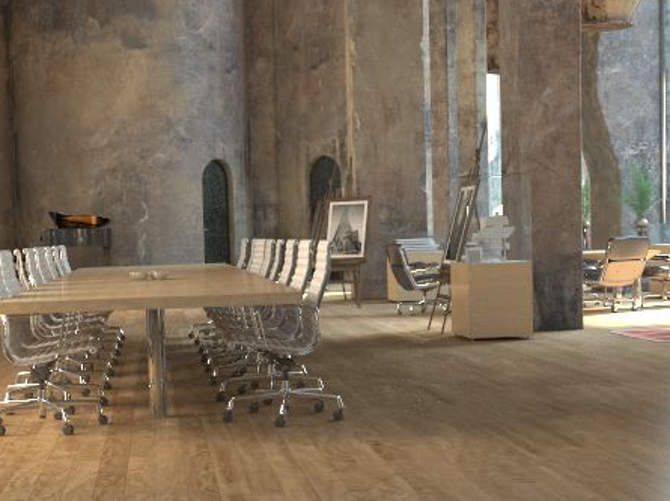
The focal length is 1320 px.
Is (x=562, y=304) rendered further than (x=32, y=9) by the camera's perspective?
No

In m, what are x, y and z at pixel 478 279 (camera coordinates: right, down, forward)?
(1.31, 0.27, 12.51)

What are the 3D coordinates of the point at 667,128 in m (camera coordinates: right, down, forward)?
(7.31, -2.66, 30.75)

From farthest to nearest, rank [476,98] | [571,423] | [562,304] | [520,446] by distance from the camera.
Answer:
1. [476,98]
2. [562,304]
3. [571,423]
4. [520,446]

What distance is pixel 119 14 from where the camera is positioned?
1030 inches

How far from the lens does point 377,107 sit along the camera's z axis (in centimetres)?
2035

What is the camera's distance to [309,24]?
27505 mm

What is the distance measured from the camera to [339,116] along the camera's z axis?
89.2 ft

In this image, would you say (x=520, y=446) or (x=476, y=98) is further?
(x=476, y=98)

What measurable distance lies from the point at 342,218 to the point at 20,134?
1101 centimetres

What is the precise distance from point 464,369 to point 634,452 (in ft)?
12.5

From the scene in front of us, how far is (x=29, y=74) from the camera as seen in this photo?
26.9 metres

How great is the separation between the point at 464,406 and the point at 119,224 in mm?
18981

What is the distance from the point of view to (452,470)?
19.4 ft

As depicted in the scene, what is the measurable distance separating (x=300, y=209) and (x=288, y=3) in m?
4.27

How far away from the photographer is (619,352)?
1111 centimetres

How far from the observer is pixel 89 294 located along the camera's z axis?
24.5 feet

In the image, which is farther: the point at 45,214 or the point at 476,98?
the point at 45,214

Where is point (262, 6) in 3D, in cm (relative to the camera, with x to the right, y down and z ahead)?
(-156, -516, 2853)

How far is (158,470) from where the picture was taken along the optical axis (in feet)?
19.7

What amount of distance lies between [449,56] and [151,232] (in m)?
7.74

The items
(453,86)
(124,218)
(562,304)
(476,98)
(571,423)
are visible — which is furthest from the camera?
(124,218)

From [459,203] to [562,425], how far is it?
121 ft
